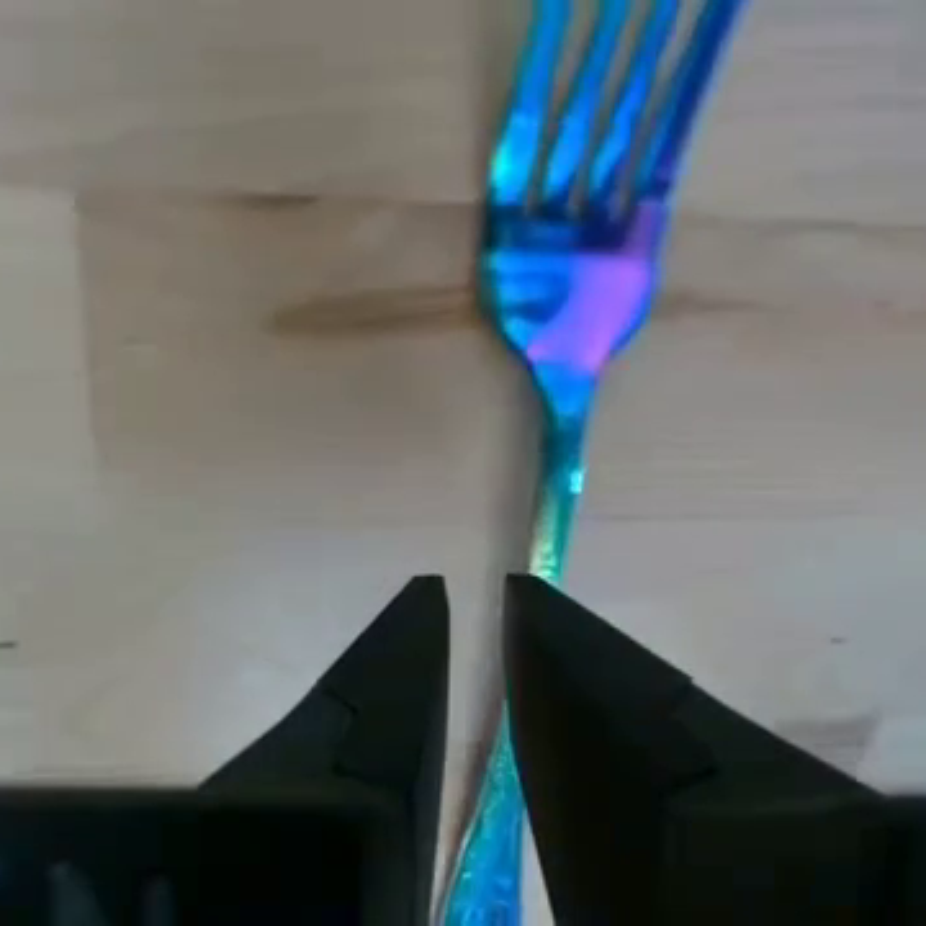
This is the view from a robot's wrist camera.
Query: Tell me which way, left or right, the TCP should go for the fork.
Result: To center on the fork, the arm must translate right.
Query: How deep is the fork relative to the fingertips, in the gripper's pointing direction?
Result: Counting only the direction the gripper points, the fork is ahead of the jaw tips by 0.8 inches.
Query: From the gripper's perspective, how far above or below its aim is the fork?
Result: The vertical component of the fork's offset from the gripper axis, in the wrist image, is 2.0 inches up.
